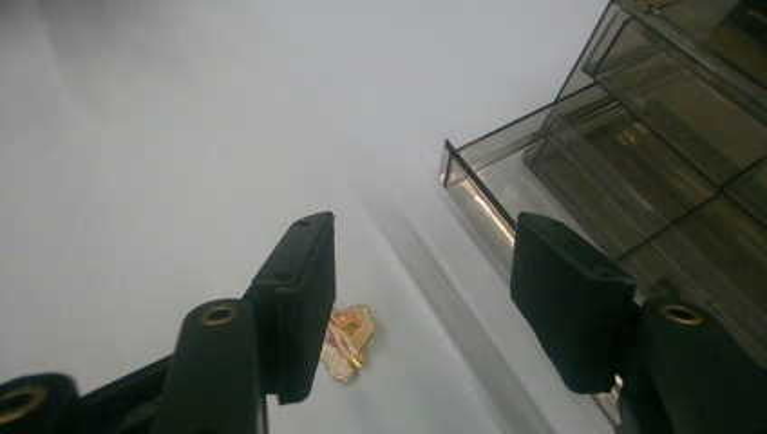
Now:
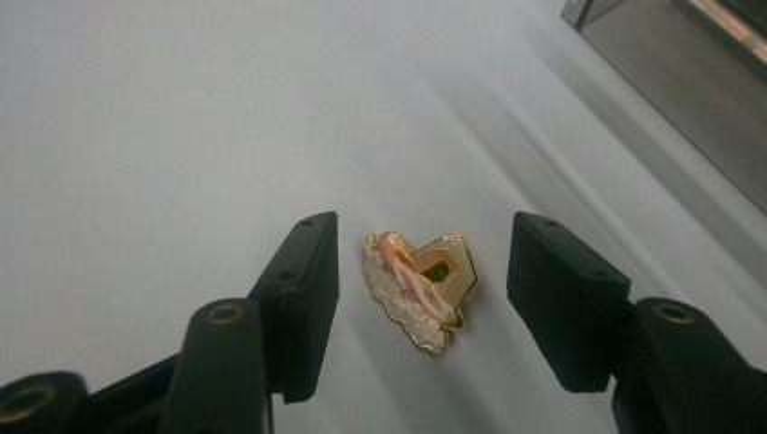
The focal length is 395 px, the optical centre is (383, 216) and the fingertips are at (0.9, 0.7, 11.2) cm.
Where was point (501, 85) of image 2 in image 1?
[410, 211]
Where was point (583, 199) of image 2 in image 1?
[453, 289]
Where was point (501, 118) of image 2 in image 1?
[407, 232]
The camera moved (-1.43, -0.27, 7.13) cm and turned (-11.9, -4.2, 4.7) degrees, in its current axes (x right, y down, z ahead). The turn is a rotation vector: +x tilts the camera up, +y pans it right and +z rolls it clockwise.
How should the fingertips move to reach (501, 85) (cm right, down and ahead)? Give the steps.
Match in image 1: (410, 211)
Lens distortion: small
Without the rotation = (410, 211) rotated by (11.9, 4.2, -4.7) degrees = (436, 124)
Disparity in x = 436 − 501 = -65 px
Pixels from centre = 436 − 383 = 53 px
Depth = (focal length × move right − pixels from centre × move ahead) ÷ disparity = (395 × (-1.43) − 53 × 7.13) ÷ (-65) = (-564.85 − 377.89) ÷ (-65) = -942.74 ÷ (-65) = 14.5 cm
Right of the camera = (x − centre x) × depth ÷ focal length = (501 − 383) × 14.5 ÷ 395 = 4.3 cm
Down from the camera = (y − centre y) × depth ÷ focal length = (85 − 216) × 14.5 ÷ 395 = -4.8 cm
Offset = (right, down, depth) − fingertips = (4.3, -4.8, 14.5) − (0.9, 0.7, 11.2) = (3.4, -5.5, 3.3) cm
Between the fingers? no
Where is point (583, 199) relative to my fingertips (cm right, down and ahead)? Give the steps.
Match in image 1: (453, 289)
Lens distortion: small
Without the rotation = (453, 289) rotated by (11.9, 4.2, -4.7) degrees = (485, 200)
Disparity in x = 485 − 583 = -98 px
Pixels from centre = 485 − 383 = 102 px
Depth = (focal length × move right − pixels from centre × move ahead) ÷ disparity = (395 × (-1.43) − 102 × 7.13) ÷ (-98) = (-564.85 − 727.26) ÷ (-98) = -1292.11 ÷ (-98) = 13.2 cm
Right of the camera = (x − centre x) × depth ÷ focal length = (583 − 383) × 13.2 ÷ 395 = 6.7 cm
Down from the camera = (y − centre y) × depth ÷ focal length = (199 − 216) × 13.2 ÷ 395 = -0.6 cm
Offset = (right, down, depth) − fingertips = (6.7, -0.6, 13.2) − (0.9, 0.7, 11.2) = (5.8, -1.3, 2.0) cm
Between the fingers? no
